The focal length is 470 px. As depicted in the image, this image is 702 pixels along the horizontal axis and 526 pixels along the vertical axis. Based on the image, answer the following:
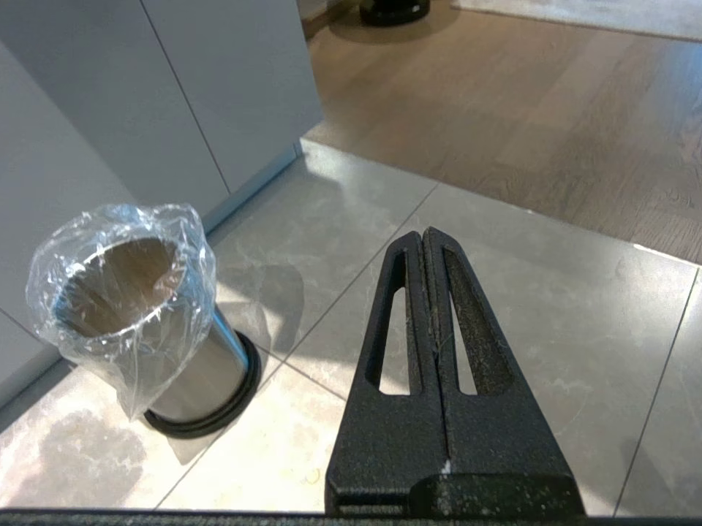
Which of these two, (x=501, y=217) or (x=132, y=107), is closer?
(x=132, y=107)

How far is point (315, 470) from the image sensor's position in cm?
74.9

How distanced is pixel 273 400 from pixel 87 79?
24.20 inches

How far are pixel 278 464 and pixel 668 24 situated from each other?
174.3 centimetres

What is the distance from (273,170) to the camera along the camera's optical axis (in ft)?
4.056

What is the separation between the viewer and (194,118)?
37.74 inches

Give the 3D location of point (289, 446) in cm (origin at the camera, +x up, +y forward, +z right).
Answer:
(-30.3, 78.6, -9.9)

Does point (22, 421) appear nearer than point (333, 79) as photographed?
Yes

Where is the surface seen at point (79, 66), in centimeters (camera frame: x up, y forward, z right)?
(30.9, 77.2, -42.5)

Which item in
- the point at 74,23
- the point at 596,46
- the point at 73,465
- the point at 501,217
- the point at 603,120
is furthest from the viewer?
the point at 596,46

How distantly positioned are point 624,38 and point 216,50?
1.292 metres

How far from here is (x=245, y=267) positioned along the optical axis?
107.0cm

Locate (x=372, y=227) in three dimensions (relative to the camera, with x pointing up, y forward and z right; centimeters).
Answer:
(8.1, 108.7, 5.5)

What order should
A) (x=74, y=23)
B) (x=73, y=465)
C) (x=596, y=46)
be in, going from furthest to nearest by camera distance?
(x=596, y=46)
(x=73, y=465)
(x=74, y=23)

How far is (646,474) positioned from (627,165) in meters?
0.732

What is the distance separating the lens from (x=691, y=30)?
141.3 centimetres

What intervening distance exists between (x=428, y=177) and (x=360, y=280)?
1.169ft

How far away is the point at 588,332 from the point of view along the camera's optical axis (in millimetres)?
810

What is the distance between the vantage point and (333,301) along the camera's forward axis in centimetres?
96.7

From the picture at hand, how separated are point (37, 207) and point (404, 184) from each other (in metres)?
0.745

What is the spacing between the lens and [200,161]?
1.004m

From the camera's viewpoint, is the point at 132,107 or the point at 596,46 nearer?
the point at 132,107

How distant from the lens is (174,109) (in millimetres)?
918
